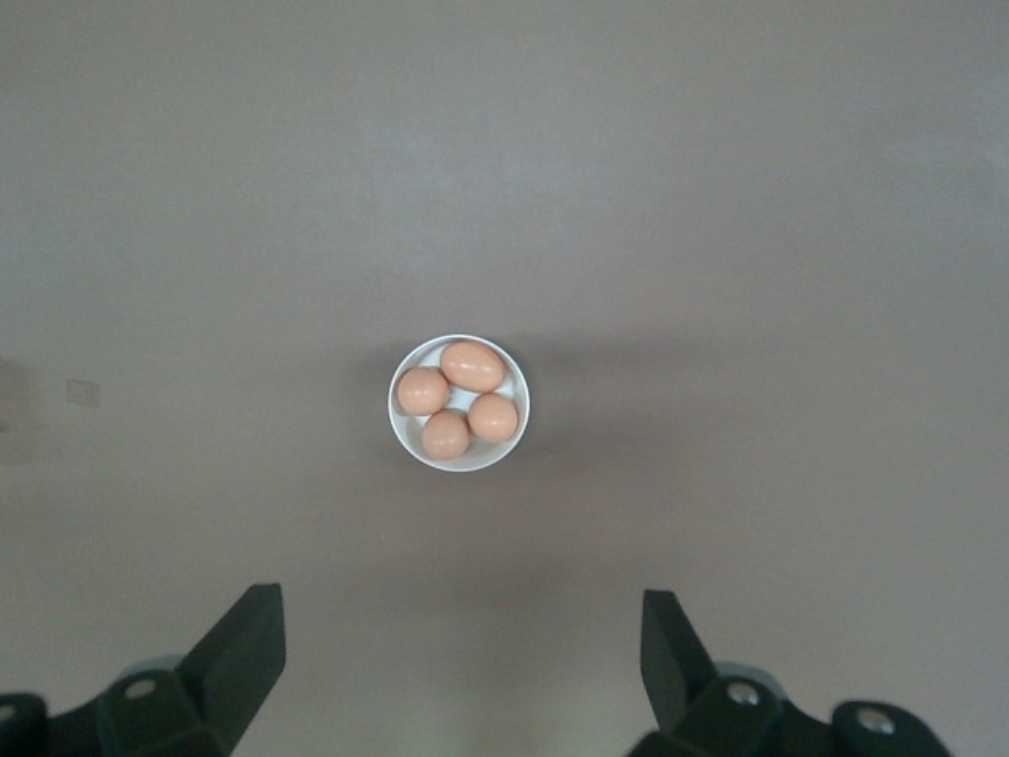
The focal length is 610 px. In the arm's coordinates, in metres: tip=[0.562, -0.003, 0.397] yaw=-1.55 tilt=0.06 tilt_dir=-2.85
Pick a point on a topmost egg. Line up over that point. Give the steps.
Topmost egg: pixel (470, 363)
Spot straight below the gripper: (484, 378)
Offset right in the picture ≈ -0.011 m
Offset up in the picture ≈ 0.013 m
Picture right, in the arm's axes = (cos(yaw), sin(yaw)) = (cos(-1.55), sin(-1.55)) = (0.021, -1.000)
Picture up, in the arm's axes = (-sin(yaw), cos(yaw)) = (1.000, 0.021)
Move = offset right · picture right + offset up · picture up = -0.011 · (0.021, -1.000) + 0.013 · (1.000, 0.021) = (0.013, 0.011) m
Target = tip + move = (0.562, -0.003) + (0.013, 0.011) = (0.575, 0.008) m
Distance to move = √(0.013² + 0.011²) = 0.017 m
Lined up before the move (within 0.02 m)? 0.017 < 0.02, so yes
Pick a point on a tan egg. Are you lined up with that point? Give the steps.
Tan egg: pixel (492, 413)
Spot straight below the gripper: (484, 378)
Offset right in the picture ≈ 0.006 m
Offset up in the picture ≈ -0.029 m
Picture right, in the arm's axes = (cos(yaw), sin(yaw)) = (cos(-1.55), sin(-1.55)) = (0.021, -1.000)
Picture up, in the arm's axes = (-sin(yaw), cos(yaw)) = (1.000, 0.021)
Move = offset right · picture right + offset up · picture up = 0.006 · (0.021, -1.000) + (-0.029) · (1.000, 0.021) = (-0.029, -0.007) m
Target = tip + move = (0.562, -0.003) + (-0.029, -0.007) = (0.533, -0.010) m
Distance to move = √((-0.029)² + (-0.007)²) = 0.030 m
Lined up (within 0.02 m)? 0.030 ≥ 0.02, so no
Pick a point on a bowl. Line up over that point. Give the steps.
Bowl: pixel (407, 426)
Spot straight below the gripper: (484, 378)
Offset right in the picture ≈ -0.068 m
Offset up in the picture ≈ -0.044 m
Picture right, in the arm's axes = (cos(yaw), sin(yaw)) = (cos(-1.55), sin(-1.55)) = (0.021, -1.000)
Picture up, in the arm's axes = (-sin(yaw), cos(yaw)) = (1.000, 0.021)
Move = offset right · picture right + offset up · picture up = -0.068 · (0.021, -1.000) + (-0.044) · (1.000, 0.021) = (-0.045, 0.067) m
Target = tip + move = (0.562, -0.003) + (-0.045, 0.067) = (0.517, 0.064) m
Distance to move = √((-0.045)² + 0.067²) = 0.081 m
Lined up before the move (within 0.02 m)? 0.081 ≥ 0.02, so no
